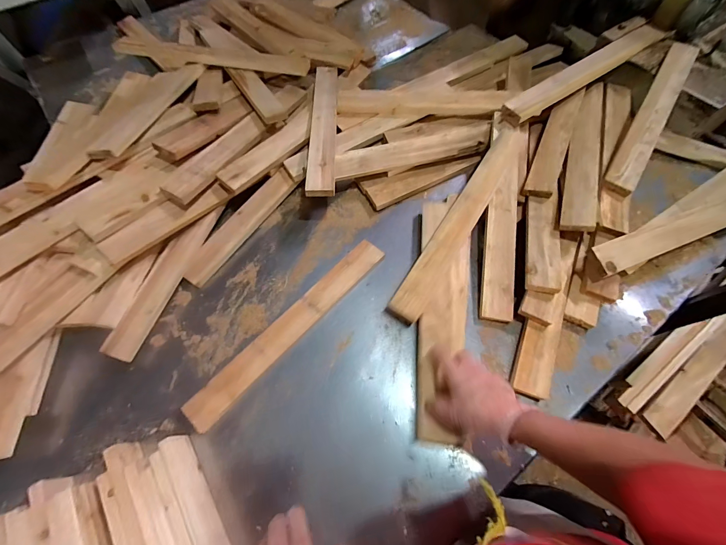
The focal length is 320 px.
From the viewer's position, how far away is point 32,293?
0.59 m

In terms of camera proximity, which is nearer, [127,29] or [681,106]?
[681,106]

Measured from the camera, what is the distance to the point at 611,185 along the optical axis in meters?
0.73

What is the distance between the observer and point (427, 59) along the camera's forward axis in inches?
41.91

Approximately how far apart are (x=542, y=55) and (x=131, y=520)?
1.44m

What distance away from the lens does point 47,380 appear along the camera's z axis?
0.60 metres

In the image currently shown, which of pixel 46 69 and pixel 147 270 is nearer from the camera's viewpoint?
pixel 147 270

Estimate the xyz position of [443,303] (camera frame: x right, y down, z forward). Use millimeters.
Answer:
(160, 61, 630)

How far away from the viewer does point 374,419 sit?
0.57 metres

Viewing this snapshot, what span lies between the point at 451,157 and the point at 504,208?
195 mm

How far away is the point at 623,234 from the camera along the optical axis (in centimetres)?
68.0

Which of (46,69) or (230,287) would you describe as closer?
(230,287)

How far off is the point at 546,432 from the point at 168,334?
26.53 inches

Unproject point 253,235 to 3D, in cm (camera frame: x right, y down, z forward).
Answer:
(-25.9, -8.7, 75.3)

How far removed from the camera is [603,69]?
2.858 feet

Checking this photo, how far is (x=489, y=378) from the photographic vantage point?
0.50 m

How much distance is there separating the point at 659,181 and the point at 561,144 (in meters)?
0.31

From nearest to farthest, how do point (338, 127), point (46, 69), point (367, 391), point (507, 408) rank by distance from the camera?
point (507, 408) < point (367, 391) < point (338, 127) < point (46, 69)

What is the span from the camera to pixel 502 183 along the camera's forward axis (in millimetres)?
732

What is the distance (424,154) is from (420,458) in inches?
26.01

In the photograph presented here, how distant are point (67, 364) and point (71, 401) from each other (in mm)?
75

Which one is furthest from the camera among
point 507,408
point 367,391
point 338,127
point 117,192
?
point 338,127

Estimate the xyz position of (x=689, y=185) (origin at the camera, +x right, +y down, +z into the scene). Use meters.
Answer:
(0.857, -0.228, 0.837)
